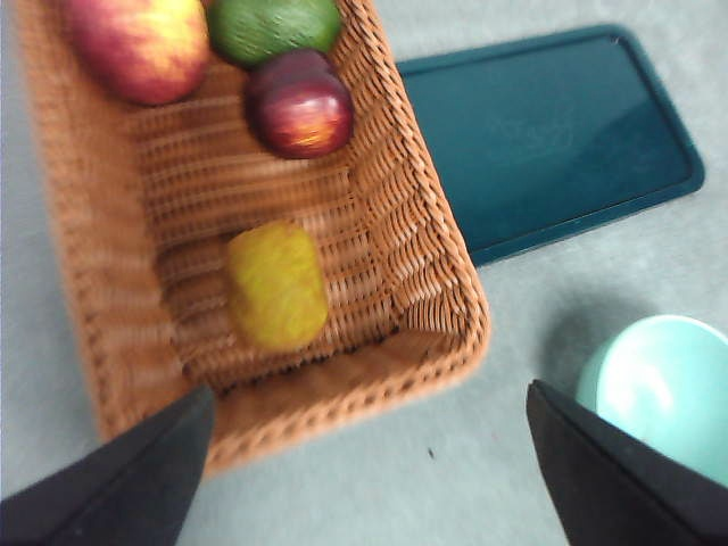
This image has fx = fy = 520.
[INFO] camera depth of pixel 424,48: 40.1 cm
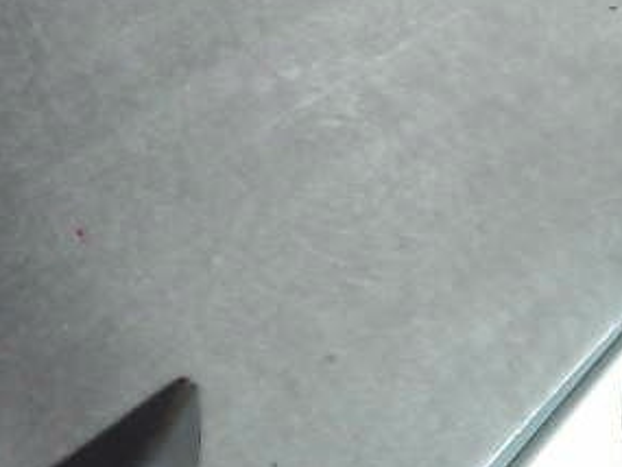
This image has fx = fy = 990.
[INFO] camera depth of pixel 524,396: 36.6 cm
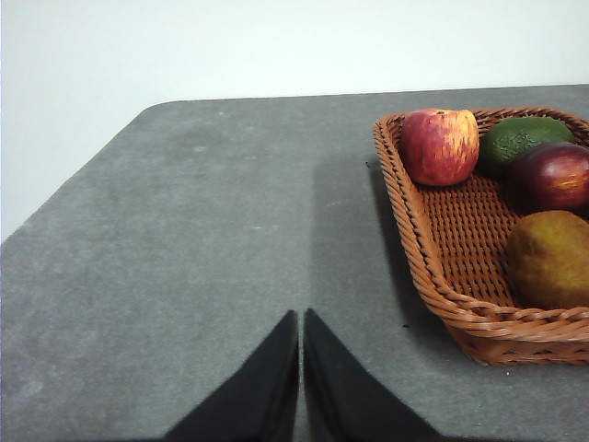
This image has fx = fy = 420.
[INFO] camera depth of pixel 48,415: 22.6 cm
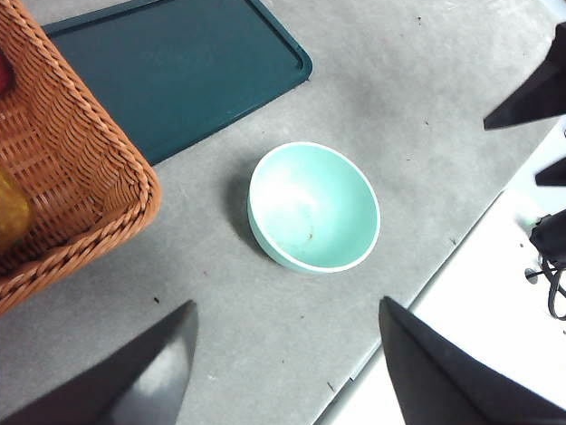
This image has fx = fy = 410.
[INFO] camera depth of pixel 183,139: 38.3 cm
